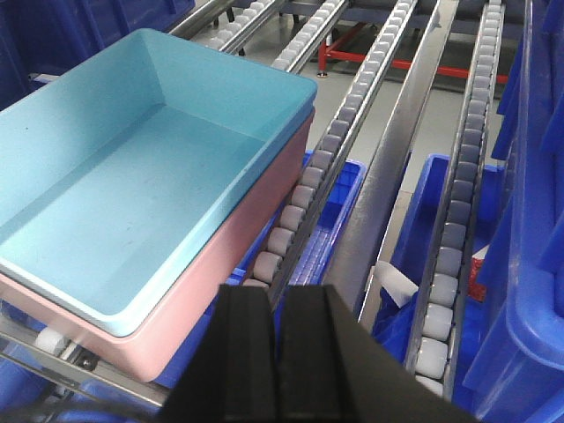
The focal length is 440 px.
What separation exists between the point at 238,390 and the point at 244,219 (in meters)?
0.31

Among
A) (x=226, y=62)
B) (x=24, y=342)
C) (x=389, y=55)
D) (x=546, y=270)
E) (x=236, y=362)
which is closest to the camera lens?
(x=236, y=362)

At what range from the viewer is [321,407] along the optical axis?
0.241 feet

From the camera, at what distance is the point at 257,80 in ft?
1.50

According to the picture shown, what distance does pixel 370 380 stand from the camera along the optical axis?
0.08 m

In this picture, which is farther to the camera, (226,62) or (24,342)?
(226,62)

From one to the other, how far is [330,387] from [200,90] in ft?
1.53

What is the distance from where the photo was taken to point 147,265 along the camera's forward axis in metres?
0.40

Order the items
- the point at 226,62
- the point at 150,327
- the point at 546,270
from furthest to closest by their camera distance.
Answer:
the point at 226,62 > the point at 150,327 > the point at 546,270

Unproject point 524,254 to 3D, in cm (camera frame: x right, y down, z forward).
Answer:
(12.1, 2.9, 21.9)

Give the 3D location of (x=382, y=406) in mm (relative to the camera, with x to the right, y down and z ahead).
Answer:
(16, 33, 69)

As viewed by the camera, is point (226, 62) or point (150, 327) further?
point (226, 62)

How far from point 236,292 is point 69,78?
1.326 ft

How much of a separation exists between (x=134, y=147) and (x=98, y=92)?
7.0 centimetres

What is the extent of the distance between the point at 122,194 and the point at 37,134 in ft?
0.31

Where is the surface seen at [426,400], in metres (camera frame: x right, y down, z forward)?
(0.023, 0.033, 0.071)

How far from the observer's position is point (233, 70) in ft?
1.52

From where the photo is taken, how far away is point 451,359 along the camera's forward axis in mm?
342

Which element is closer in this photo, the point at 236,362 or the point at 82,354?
the point at 236,362

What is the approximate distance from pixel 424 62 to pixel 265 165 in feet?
1.28

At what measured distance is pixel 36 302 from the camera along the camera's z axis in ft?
0.98

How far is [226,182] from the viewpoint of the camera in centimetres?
46.5

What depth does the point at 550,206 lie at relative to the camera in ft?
0.73
